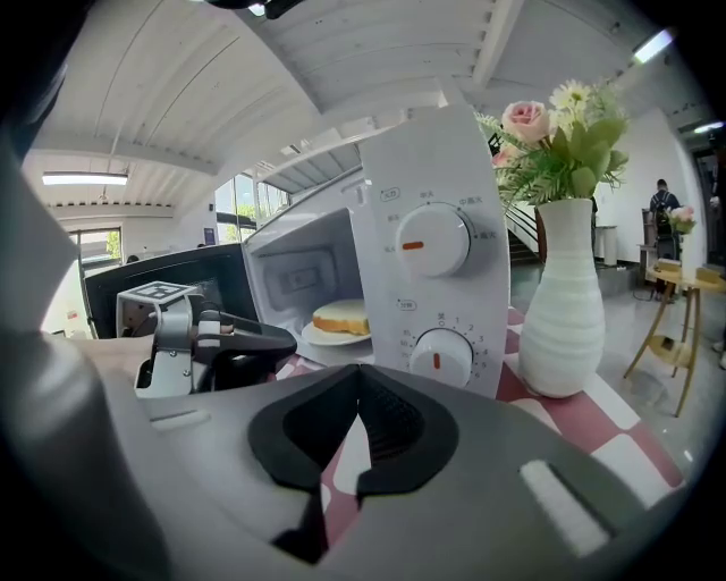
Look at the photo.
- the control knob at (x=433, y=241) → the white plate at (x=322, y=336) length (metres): 0.22
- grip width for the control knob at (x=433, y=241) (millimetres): 38
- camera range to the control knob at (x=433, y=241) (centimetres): 8
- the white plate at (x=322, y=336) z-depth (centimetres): 25
